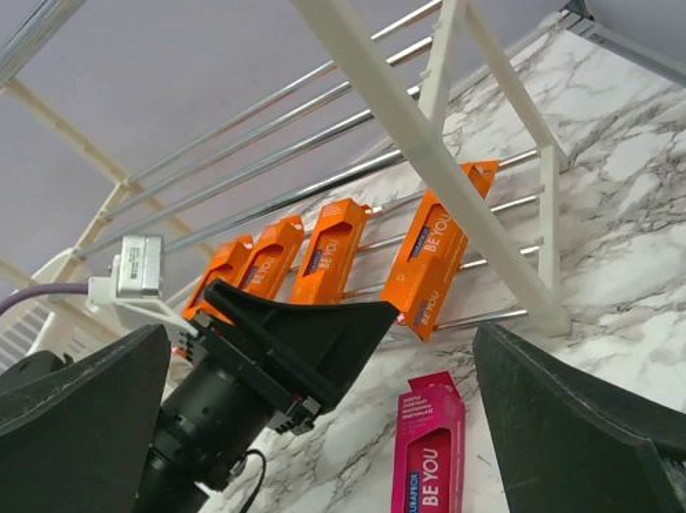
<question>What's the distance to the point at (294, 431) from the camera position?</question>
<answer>approx. 334 millimeters</answer>
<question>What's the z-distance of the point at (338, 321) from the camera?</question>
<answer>approx. 335 millimeters</answer>
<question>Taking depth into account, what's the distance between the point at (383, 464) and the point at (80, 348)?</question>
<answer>approx. 409 millimeters</answer>
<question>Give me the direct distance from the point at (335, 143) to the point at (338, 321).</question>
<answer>approx. 462 millimeters</answer>
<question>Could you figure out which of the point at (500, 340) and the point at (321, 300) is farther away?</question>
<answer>the point at (321, 300)</answer>
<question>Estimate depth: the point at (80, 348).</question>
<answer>approx. 630 millimeters</answer>
